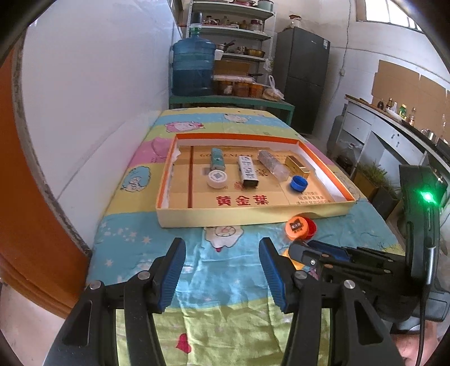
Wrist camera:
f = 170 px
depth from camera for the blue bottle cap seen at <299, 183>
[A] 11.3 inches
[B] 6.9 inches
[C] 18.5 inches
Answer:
A
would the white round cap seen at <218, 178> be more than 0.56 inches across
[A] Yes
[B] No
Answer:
A
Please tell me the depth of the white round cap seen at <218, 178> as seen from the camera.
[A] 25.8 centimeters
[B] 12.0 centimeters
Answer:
A
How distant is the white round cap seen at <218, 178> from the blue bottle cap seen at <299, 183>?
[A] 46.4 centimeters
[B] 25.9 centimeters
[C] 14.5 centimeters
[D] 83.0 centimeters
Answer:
C
